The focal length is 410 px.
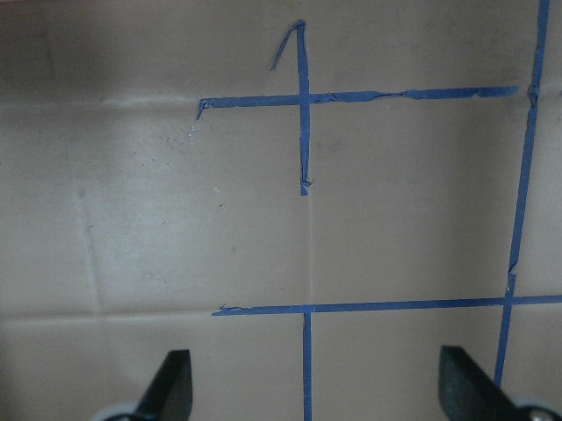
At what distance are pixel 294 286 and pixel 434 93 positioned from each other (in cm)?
26.1

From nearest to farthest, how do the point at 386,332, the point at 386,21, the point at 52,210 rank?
the point at 386,21 → the point at 52,210 → the point at 386,332

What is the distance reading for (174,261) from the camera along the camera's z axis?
1.532 ft

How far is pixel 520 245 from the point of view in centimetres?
46.5

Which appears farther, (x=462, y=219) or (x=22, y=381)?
(x=22, y=381)

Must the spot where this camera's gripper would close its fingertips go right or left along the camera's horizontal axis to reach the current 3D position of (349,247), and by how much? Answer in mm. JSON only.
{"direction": "right", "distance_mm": 61}

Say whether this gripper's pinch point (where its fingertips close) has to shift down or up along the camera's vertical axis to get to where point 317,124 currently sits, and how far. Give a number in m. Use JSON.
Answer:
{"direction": "up", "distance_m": 0.148}

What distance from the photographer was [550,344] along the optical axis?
501mm

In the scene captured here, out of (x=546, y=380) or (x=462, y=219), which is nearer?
(x=462, y=219)

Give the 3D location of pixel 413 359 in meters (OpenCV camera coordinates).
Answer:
(0.158, 0.189, 0.504)

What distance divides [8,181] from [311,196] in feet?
1.079

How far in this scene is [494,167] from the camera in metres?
0.440

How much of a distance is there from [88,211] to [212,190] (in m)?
0.140

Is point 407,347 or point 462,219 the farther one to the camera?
point 407,347

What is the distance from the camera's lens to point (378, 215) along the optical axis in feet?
1.490

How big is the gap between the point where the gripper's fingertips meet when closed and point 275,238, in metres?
0.303

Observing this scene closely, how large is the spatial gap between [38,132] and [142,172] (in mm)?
114

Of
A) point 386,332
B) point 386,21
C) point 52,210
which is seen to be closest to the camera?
point 386,21

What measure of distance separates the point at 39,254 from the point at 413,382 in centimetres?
47.6

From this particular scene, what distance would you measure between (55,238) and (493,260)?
0.501m

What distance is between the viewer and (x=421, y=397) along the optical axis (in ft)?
1.707

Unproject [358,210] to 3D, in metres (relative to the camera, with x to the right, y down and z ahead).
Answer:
(0.081, 0.003, 0.452)

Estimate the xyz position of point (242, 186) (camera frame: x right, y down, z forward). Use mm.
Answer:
(-48, -23, 444)

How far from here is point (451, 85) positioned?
417mm

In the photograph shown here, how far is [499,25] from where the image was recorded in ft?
1.318

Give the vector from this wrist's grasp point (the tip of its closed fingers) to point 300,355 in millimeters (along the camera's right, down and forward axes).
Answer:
(7, 123, 343)

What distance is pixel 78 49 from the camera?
0.403 m
